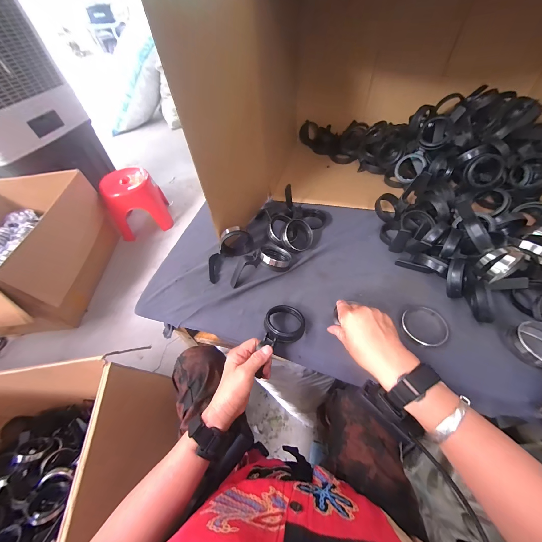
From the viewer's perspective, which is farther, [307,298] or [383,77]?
[383,77]

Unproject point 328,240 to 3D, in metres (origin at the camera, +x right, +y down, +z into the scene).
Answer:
(0.135, -0.073, 0.547)

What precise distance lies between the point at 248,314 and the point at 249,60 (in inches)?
18.15

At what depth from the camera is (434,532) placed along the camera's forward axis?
374 millimetres

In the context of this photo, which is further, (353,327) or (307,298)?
(307,298)

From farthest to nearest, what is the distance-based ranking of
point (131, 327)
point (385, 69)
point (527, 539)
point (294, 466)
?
point (131, 327) > point (385, 69) > point (294, 466) > point (527, 539)

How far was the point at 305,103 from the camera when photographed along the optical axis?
2.546 ft

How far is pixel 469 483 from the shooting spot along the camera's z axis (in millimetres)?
234

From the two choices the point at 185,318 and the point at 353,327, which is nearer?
the point at 353,327

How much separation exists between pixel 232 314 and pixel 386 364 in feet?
0.89

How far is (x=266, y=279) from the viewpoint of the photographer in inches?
19.20

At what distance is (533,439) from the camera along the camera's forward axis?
1.827ft

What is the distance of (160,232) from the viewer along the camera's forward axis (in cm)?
137.3

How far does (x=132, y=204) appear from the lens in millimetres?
1286

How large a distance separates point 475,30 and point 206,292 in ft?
3.00

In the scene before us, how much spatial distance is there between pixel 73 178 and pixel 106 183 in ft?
0.50

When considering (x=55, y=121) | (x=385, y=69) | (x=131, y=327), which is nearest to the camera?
(x=385, y=69)

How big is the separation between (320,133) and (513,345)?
760 mm

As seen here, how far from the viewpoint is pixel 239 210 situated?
1.813 feet

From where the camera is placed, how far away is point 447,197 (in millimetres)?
519

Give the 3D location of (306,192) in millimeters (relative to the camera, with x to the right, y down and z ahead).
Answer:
(103, -229, 674)

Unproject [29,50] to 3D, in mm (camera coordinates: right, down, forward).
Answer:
(-1213, -1104, 1162)

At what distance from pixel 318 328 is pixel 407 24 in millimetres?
801
